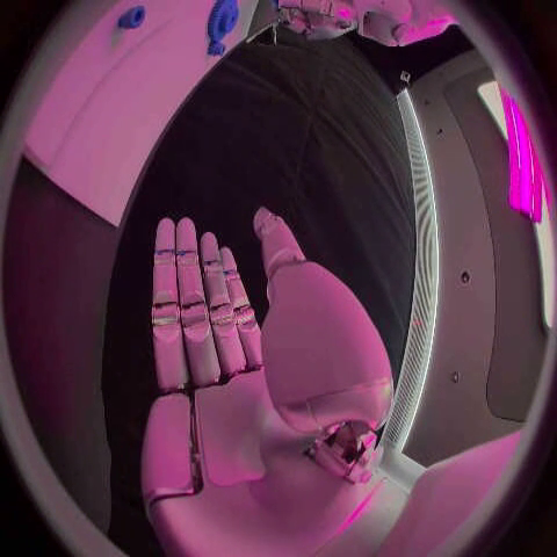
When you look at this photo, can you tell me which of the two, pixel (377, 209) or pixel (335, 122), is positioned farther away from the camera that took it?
pixel (377, 209)
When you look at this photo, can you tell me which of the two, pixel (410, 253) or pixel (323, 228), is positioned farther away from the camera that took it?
pixel (410, 253)
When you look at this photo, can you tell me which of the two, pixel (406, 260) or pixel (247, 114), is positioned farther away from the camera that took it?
pixel (406, 260)
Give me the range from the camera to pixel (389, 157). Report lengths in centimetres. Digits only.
92.2
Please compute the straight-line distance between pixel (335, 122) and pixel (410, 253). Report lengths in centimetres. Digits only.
105.0
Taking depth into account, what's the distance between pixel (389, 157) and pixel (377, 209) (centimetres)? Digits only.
52.1
